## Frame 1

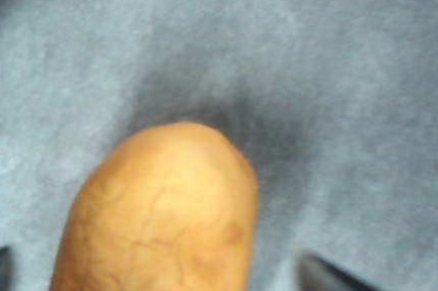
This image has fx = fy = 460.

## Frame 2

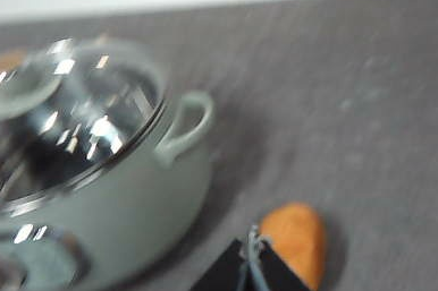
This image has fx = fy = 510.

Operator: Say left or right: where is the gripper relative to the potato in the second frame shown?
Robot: left
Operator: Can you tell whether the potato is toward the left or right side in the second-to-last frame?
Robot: left
